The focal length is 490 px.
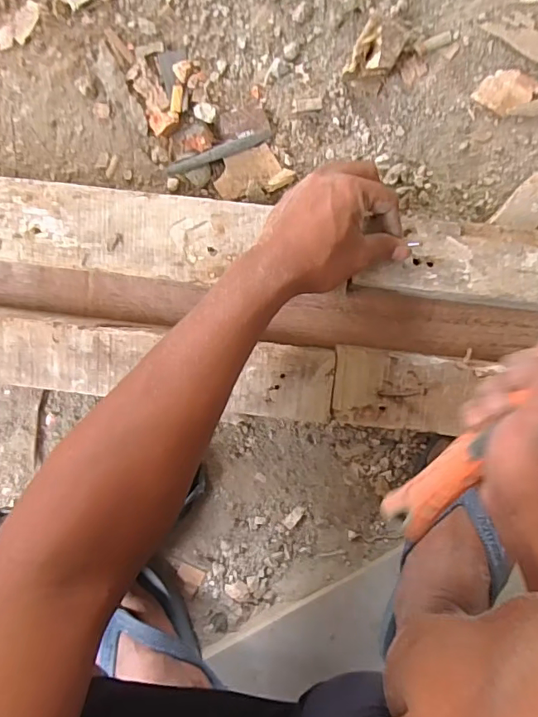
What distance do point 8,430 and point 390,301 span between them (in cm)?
42.2

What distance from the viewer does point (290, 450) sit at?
0.513 metres

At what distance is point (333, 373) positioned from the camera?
434mm

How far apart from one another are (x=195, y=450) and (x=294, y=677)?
36.5 centimetres

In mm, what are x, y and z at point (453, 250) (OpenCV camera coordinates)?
(154, -90, 409)

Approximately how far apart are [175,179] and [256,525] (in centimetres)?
36.9

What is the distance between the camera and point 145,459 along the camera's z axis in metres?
0.266

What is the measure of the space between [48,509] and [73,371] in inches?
9.09

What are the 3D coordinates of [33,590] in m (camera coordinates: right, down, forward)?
(-0.103, 0.102, 0.214)

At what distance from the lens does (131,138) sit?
47.8 centimetres

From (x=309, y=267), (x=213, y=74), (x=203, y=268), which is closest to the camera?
(x=309, y=267)

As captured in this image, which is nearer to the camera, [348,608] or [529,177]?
[529,177]

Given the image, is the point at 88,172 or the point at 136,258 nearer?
the point at 136,258

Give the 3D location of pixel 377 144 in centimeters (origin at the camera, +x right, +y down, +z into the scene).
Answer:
(10.3, -20.4, 46.7)

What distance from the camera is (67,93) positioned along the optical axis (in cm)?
47.0

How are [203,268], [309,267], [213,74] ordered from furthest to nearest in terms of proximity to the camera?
[213,74] > [203,268] > [309,267]

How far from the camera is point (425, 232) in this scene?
0.410 meters

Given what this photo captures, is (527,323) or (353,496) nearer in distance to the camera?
(527,323)

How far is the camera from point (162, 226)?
1.379 feet

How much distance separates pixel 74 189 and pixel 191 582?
0.421 metres

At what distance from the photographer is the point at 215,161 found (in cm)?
47.5

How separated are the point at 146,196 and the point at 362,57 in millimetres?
230

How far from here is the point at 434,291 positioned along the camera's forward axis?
1.356 ft
